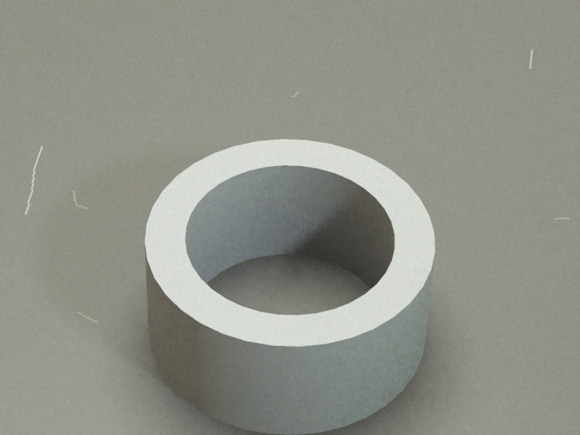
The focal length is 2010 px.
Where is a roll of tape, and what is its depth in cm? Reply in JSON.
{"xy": [288, 351], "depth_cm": 69.2}
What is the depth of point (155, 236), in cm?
72.6
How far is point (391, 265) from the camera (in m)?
0.718
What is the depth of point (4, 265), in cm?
78.0
